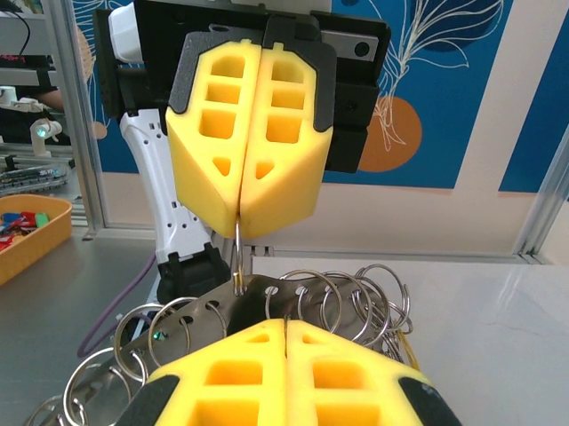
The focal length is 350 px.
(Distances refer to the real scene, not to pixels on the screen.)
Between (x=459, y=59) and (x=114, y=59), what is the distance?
1.965 feet

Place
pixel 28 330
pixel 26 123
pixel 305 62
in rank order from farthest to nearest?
1. pixel 26 123
2. pixel 28 330
3. pixel 305 62

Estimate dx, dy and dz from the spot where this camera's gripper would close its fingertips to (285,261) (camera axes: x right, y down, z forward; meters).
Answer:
(0.005, 0.064, 0.614)

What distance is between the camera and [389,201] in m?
0.80

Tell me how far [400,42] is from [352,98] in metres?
0.58

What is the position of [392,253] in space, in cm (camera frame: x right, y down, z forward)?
(26.6, 9.8, 84.6)

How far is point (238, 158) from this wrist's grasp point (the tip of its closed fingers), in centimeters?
5.0

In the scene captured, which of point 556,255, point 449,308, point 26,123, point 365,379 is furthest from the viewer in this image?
point 26,123

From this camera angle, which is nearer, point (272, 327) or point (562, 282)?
point (272, 327)

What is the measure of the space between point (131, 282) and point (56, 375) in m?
0.19

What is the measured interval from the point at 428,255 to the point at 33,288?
829 millimetres

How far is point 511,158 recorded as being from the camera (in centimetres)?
76.3

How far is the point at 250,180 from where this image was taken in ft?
0.31

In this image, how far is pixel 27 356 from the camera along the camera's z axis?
0.46 metres

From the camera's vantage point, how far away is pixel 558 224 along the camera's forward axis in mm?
802

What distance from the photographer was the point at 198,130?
9.9 cm

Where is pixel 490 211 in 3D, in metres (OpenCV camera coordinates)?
(0.496, -0.003, 0.828)

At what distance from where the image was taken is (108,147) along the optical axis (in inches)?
27.51

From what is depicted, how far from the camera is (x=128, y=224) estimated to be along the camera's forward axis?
76.9 cm

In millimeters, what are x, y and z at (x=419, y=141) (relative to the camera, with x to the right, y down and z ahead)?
(286, -150, 731)

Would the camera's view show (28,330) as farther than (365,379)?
Yes

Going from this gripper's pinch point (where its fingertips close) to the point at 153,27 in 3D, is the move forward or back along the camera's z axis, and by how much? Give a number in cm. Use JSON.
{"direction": "forward", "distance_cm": 3.7}

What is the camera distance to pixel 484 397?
1.525 feet

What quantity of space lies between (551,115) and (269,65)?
2.765 ft

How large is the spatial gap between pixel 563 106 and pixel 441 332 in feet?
1.77

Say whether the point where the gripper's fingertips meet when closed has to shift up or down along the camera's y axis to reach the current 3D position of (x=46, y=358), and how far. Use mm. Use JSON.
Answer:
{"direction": "down", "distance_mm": 162}
